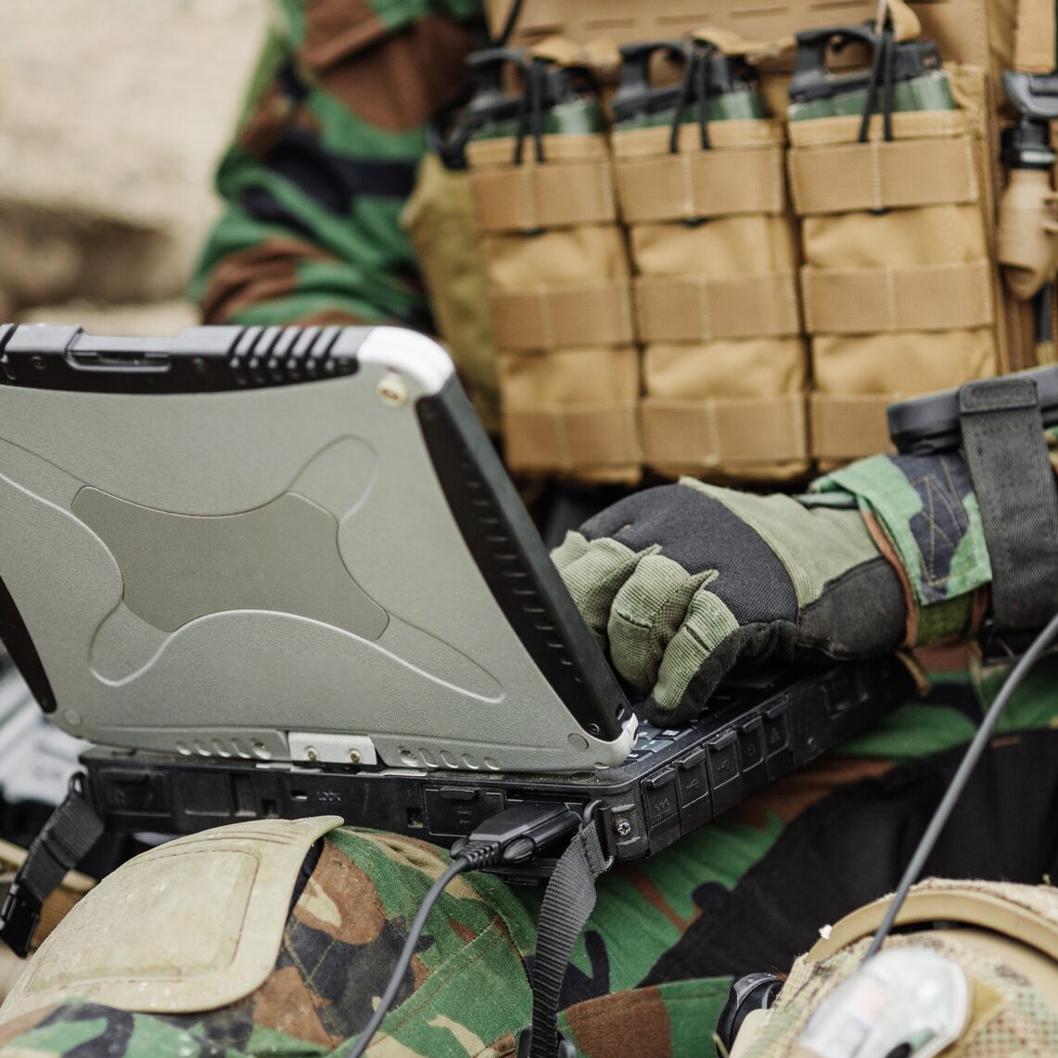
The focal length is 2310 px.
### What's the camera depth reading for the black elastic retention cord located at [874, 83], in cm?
Approximately 93.5 centimeters

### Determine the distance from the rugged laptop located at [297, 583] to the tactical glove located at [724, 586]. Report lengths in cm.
Approximately 15.7 centimeters

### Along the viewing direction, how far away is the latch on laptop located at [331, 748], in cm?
Approximately 79.0 centimeters

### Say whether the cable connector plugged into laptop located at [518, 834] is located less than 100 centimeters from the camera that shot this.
Yes

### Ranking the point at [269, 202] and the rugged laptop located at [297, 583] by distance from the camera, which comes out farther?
The point at [269, 202]

